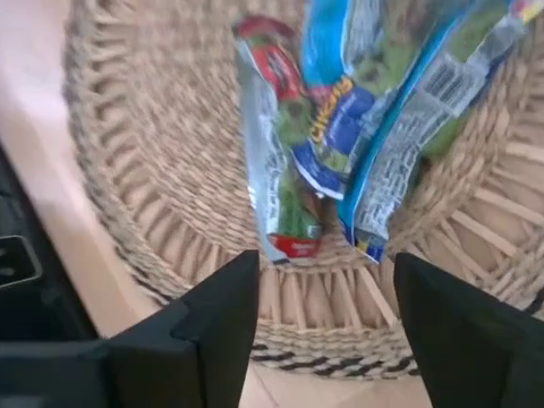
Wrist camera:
The point at (411,261) is it farther from camera than the point at (245,52)?
=> no
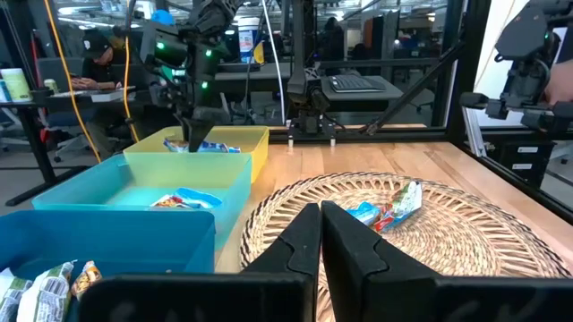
The point at (314,103) is it farther from camera than the point at (29,100)?
=> no
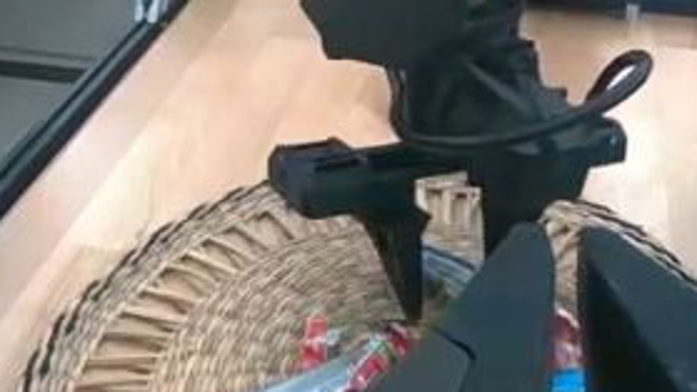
The point at (418,243) is it farther from camera than the point at (508,360)?
=> yes
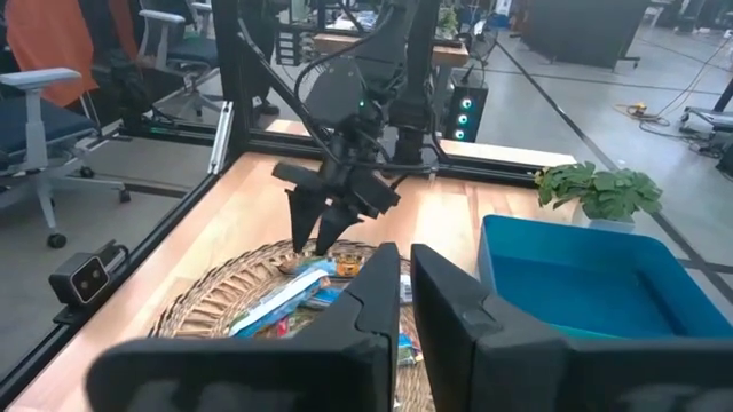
The point at (499,346) is it farther from camera than the point at (573,231)?
=> no
